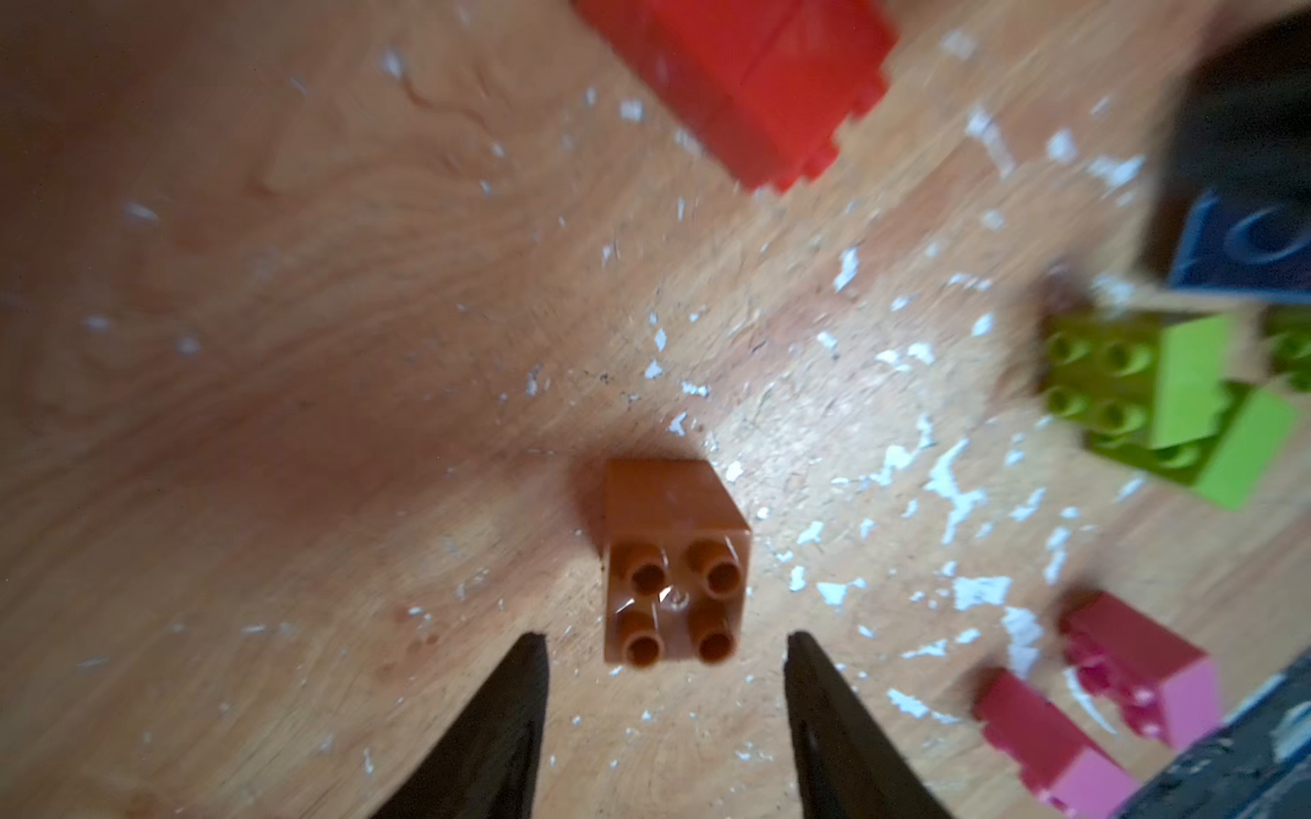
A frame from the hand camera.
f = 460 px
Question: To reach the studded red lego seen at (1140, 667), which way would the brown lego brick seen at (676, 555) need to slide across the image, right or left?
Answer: right

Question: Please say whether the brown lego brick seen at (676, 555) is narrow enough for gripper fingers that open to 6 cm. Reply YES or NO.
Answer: YES

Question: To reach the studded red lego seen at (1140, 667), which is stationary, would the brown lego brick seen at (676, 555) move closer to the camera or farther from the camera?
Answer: farther

